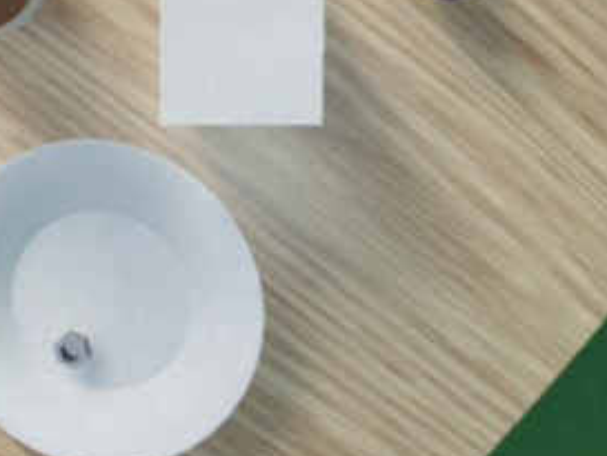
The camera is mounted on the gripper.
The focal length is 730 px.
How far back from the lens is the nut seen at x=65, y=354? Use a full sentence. The nut seen at x=65, y=354 sits 13.6 in from the camera.
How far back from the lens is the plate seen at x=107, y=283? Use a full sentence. The plate seen at x=107, y=283 sits 13.5 in from the camera.
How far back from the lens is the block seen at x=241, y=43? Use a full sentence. The block seen at x=241, y=43 sits 10.5 in from the camera.
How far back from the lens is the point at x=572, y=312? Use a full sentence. The point at x=572, y=312 sits 13.9 in from the camera.
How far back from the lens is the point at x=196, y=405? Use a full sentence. The point at x=196, y=405 sits 13.5 in from the camera.
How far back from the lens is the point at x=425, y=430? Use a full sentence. The point at x=425, y=430 sits 14.3 in from the camera.
